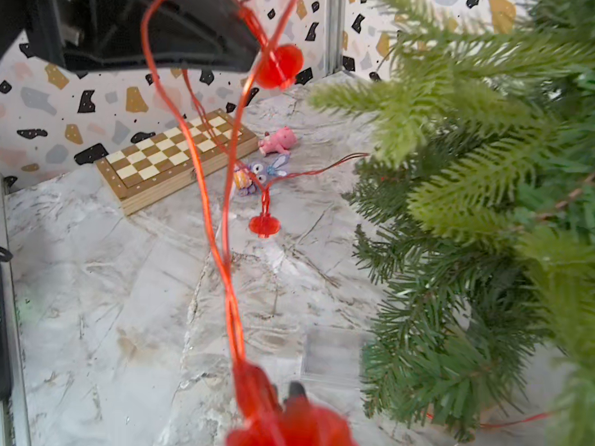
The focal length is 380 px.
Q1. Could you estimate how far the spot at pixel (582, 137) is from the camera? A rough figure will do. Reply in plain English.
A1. The depth of the spot at pixel (582, 137) is 15 cm.

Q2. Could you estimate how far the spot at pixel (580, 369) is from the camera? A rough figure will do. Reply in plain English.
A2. The depth of the spot at pixel (580, 369) is 10 cm.

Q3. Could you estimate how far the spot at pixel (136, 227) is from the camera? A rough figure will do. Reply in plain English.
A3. The depth of the spot at pixel (136, 227) is 54 cm.

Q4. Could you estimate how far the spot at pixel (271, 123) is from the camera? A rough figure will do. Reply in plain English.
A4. The depth of the spot at pixel (271, 123) is 72 cm.

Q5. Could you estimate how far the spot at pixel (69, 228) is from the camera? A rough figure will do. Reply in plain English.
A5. The depth of the spot at pixel (69, 228) is 54 cm.

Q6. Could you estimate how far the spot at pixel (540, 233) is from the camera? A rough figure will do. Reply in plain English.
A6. The depth of the spot at pixel (540, 233) is 13 cm.

